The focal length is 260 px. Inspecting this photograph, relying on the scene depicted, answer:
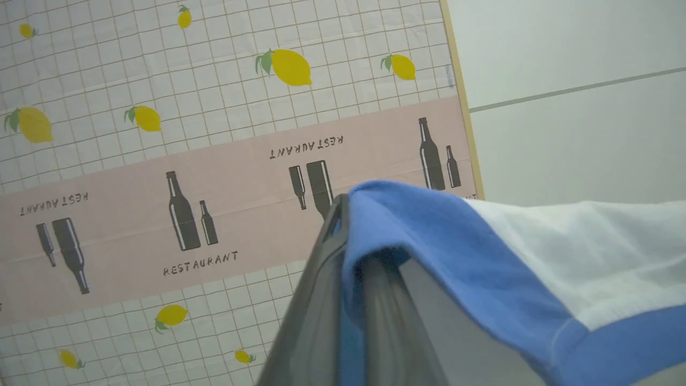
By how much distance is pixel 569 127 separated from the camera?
85.4cm

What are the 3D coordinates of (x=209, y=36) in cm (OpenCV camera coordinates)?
(-29.5, -33.0, 57.9)

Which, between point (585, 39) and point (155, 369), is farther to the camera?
point (585, 39)

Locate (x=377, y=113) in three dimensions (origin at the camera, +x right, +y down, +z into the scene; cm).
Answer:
(8.4, -16.7, 62.2)

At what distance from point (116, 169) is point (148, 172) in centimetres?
7.1

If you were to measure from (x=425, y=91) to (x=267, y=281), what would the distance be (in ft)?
1.93

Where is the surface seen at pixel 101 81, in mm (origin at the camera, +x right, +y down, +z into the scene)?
(-535, -229, 564)

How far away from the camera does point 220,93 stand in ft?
1.93

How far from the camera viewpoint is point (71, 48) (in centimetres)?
55.3

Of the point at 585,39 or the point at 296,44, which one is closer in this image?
the point at 296,44

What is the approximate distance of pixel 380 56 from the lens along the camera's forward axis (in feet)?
2.02

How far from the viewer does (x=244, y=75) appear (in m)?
0.59

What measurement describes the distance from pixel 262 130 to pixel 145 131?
0.848 ft

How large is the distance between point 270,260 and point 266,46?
19.44 inches

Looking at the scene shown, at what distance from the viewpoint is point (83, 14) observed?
0.55 meters

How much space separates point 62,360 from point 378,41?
1.09 metres

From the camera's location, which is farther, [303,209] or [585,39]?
[585,39]

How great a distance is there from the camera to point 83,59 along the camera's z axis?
55.7 cm

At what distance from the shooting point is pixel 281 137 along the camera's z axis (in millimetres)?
607

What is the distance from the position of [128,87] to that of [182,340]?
23.61 inches

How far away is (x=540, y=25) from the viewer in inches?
32.64
